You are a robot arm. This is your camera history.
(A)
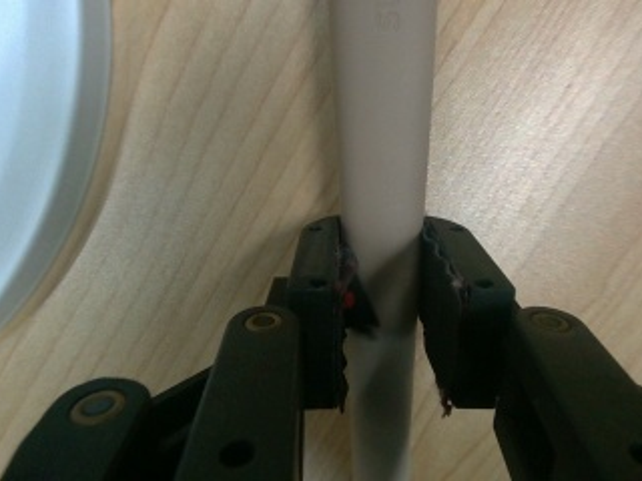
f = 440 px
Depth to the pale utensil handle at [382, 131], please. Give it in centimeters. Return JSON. {"estimate_cm": 7.6}
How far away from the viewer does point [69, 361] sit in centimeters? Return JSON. {"estimate_cm": 11.5}
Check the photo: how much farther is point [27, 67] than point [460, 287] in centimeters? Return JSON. {"estimate_cm": 2.3}
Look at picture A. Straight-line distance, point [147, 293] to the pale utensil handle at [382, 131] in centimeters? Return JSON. {"estimate_cm": 7.3}
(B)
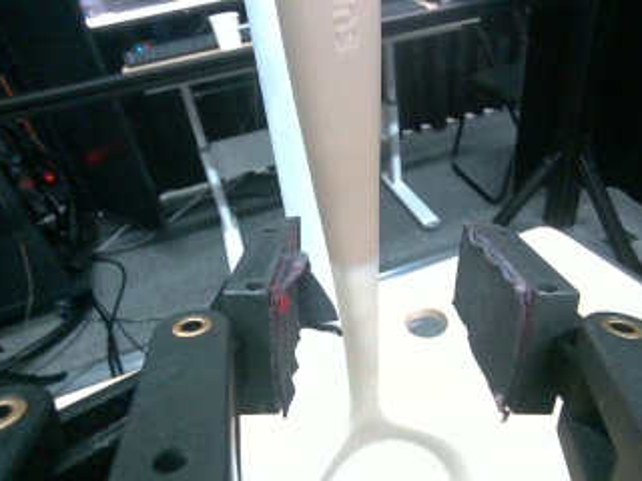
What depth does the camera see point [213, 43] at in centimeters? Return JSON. {"estimate_cm": 126.6}
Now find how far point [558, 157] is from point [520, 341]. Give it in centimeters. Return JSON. {"estimate_cm": 149.6}
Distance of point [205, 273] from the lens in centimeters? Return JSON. {"estimate_cm": 156.4}
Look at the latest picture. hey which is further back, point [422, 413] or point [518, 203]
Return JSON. {"estimate": "point [518, 203]"}
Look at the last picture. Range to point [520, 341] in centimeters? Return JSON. {"estimate_cm": 7.7}
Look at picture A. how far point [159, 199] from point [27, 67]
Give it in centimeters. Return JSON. {"estimate_cm": 3.8}
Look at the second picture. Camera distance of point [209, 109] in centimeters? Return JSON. {"estimate_cm": 160.4}
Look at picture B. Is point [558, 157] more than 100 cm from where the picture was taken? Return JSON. {"estimate": true}
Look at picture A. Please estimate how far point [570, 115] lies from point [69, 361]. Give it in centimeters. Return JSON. {"estimate_cm": 14.1}
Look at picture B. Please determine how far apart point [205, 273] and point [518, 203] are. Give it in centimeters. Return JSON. {"estimate_cm": 111.0}
